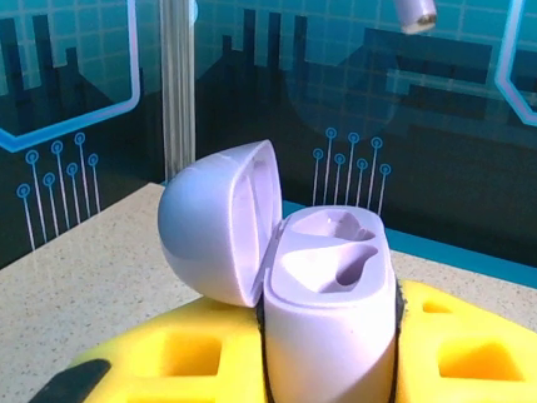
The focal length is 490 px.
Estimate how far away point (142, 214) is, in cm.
73.1
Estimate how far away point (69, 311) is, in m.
0.532
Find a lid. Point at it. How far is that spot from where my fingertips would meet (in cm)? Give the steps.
Where the fingertips would meet: at (332, 311), depth ~ 9.3 cm
Lid: at (220, 207), depth ~ 7.0 cm
Ahead = object depth - fingertip depth = 7.0 - 9.3 = -2.3 cm
Right of the fingertips ~ -1.6 cm
Down from the fingertips ~ -2.4 cm
Total distance = sqrt(ahead**2 + right**2 + down**2) = sqrt((-2.3)**2 + (-1.6)**2 + (-2.4)**2) = 3.7 cm
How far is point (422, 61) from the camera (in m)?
0.669
